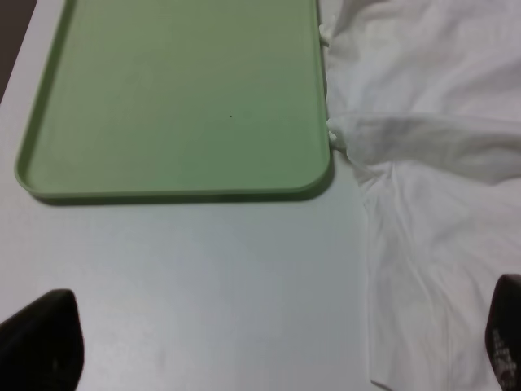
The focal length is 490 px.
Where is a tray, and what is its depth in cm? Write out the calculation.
Pixel: (174, 98)
Edge pixels: (35, 100), (323, 93)
Apparent size = √((323 − 35)² + (100 − 93)²) = 288 px
Physical size ≈ 25.9 cm
Depth = focal length × physical size / apparent size = 490 × 25.9 / 288 = 44.1 cm
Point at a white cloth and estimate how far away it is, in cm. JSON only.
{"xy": [424, 72], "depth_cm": 46.0}
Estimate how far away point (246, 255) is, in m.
0.372
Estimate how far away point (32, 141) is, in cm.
42.8
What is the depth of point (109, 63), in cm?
47.4
